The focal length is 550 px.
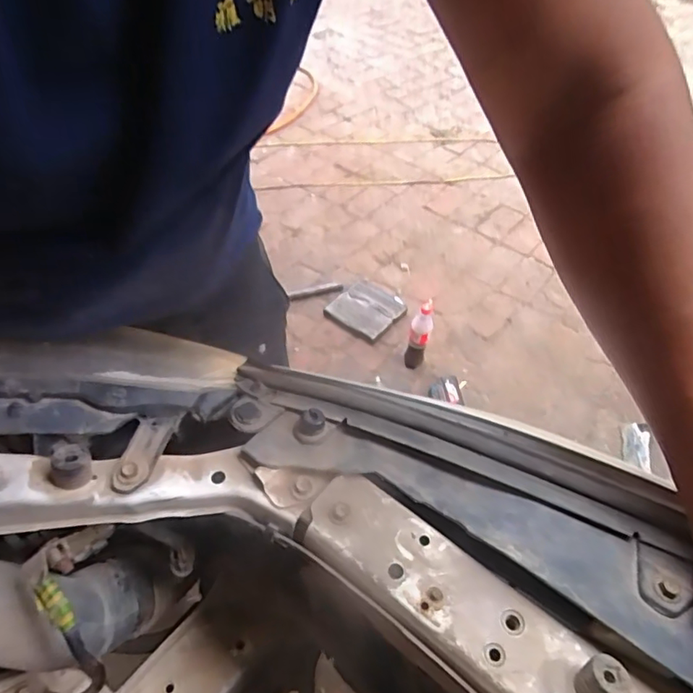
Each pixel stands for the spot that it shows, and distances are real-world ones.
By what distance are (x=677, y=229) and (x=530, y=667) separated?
0.248m

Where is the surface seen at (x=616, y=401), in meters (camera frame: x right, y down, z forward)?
(0.749, 0.151, 1.514)

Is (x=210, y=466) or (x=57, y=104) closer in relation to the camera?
(x=57, y=104)

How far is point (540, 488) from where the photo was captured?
1.151 feet

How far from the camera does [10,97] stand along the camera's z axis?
21.7 centimetres

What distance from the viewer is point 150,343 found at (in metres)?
0.452

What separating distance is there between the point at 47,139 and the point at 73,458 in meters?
0.196

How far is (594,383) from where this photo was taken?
1.569 m

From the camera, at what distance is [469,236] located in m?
2.003

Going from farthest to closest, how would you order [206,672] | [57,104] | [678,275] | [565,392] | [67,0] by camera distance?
[565,392] > [206,672] > [678,275] > [57,104] > [67,0]

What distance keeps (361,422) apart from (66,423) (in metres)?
0.204

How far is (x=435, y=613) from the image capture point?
12.46 inches

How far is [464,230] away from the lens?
6.628 ft

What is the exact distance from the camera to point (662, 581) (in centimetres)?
31.5

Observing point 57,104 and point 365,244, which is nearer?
point 57,104

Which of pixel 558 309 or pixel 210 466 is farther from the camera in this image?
pixel 558 309

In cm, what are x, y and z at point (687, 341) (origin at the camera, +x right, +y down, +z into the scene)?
(18.5, -0.3, 29.6)

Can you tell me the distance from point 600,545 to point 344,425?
0.178m

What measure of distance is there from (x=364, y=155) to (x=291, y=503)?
84.99 inches

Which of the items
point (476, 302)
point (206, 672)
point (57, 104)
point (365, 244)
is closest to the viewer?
point (57, 104)

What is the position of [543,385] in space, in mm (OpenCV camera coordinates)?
(593, 119, 1641)

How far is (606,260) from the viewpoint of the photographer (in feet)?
1.003

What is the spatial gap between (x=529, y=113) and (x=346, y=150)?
2156 mm
